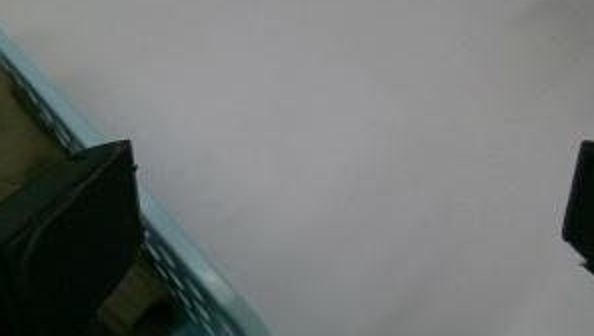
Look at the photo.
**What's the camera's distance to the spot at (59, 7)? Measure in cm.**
around 34.8 centimetres

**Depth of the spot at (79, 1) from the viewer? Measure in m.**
around 0.352 metres

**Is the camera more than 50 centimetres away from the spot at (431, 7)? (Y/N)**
N

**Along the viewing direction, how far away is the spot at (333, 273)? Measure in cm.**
around 20.7 centimetres

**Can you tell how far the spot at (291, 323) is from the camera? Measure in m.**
around 0.193 metres

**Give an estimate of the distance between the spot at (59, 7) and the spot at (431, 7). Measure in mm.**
around 296 millimetres

